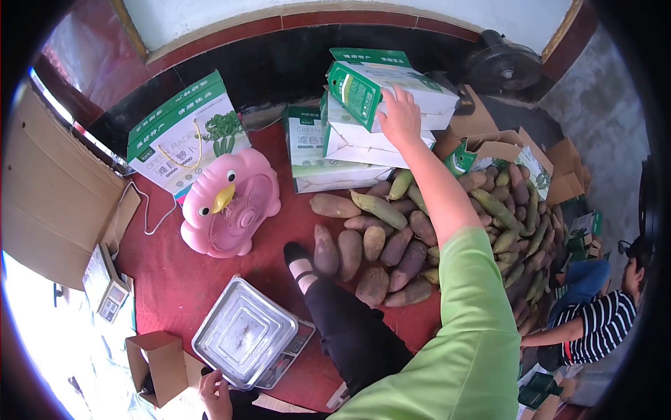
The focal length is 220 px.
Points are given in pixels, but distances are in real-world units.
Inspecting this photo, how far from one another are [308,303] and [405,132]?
1.542ft

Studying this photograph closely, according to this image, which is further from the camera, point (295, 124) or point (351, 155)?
point (295, 124)

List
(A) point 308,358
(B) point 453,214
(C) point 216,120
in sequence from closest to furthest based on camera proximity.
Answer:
1. (B) point 453,214
2. (C) point 216,120
3. (A) point 308,358

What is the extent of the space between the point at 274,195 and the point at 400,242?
17.86 inches

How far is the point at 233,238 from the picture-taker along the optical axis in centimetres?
60.4

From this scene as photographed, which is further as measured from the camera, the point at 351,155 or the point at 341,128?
the point at 351,155

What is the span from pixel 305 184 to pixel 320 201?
7.8cm

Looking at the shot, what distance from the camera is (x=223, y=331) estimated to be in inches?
21.76

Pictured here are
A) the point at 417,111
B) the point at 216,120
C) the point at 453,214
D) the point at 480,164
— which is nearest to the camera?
the point at 453,214

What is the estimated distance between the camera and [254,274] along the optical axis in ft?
2.308

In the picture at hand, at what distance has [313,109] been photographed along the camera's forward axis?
0.894m

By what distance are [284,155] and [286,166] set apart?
0.205ft

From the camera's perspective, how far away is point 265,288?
2.224ft

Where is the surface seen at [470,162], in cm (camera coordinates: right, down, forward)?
(50.8, -16.8, 64.1)

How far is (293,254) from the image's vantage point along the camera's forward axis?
2.287ft

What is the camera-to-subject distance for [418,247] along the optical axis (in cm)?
68.2

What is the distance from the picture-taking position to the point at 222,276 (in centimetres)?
68.9

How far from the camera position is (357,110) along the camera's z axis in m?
0.555

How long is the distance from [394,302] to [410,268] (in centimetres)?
12.5

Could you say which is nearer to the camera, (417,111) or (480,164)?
(417,111)

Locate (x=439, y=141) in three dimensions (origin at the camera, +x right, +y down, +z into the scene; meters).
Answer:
(0.477, -0.290, 0.814)

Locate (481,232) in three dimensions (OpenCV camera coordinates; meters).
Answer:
(0.202, 0.031, 0.232)

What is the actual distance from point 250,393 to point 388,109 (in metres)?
0.965
